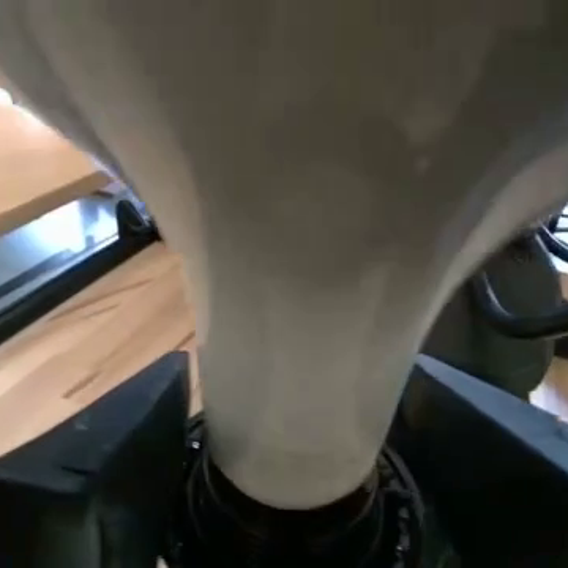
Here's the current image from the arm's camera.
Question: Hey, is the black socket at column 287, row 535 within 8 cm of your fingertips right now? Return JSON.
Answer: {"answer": true}

